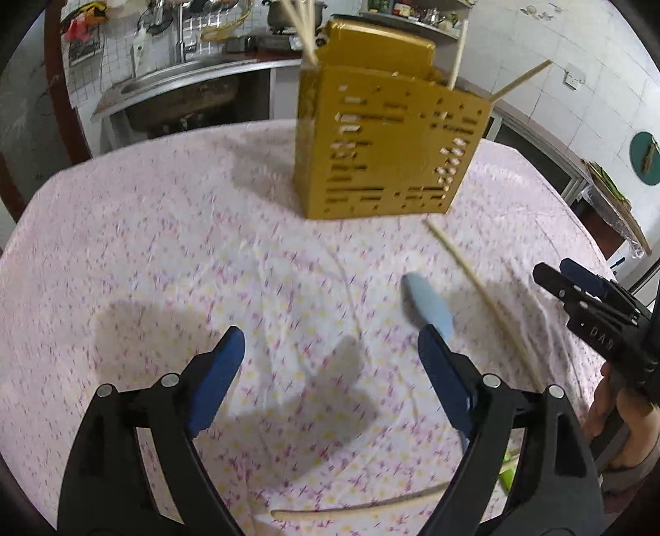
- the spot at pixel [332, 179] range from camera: 18.3 cm.
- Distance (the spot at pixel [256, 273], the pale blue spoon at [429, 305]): 12.3 cm.
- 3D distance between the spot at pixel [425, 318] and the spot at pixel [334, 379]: 7.2 cm.
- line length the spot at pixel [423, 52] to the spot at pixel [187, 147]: 29.5 cm.
